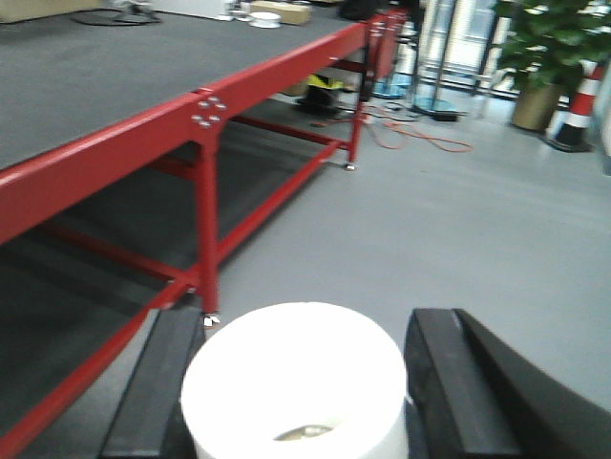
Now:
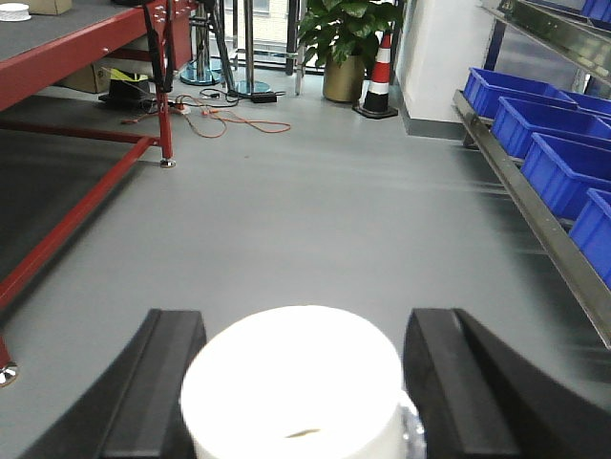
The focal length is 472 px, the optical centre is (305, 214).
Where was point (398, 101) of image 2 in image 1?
[595, 137]
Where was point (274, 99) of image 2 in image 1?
[456, 119]
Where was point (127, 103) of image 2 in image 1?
[318, 108]
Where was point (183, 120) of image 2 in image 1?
[366, 128]
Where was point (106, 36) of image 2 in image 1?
[334, 47]
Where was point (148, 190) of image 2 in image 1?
[331, 185]
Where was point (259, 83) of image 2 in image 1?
[442, 102]
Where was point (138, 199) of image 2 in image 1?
[323, 191]
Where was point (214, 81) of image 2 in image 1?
[398, 96]
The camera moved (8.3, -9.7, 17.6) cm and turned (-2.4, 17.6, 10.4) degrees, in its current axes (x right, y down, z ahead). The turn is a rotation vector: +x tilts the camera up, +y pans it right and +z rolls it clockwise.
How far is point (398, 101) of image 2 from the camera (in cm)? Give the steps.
Match in image 1: (595, 137)
Lens distortion: small
Without the rotation = (595, 137) rotated by (2.4, -17.6, -10.4) degrees = (407, 94)
Parallax in x = 407 - 398 = 9 px, too small to triangulate
Estimated depth ≈ 334.2 cm
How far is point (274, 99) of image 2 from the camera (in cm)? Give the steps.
Match in image 1: (456, 119)
Lens distortion: small
Without the rotation = (456, 119) rotated by (2.4, -17.6, -10.4) degrees = (287, 91)
Parallax in x = 287 - 274 = 13 px
Pixels from centre = 287 - 305 = -18 px
Depth = (focal length × move right - pixels from centre × move ahead) / parallax = (472 × 8.3 - (-18) × 17.6) / 13 = (3917.6 - (-316.8)) / 13 = 4234.4 / 13 = 325.7 cm
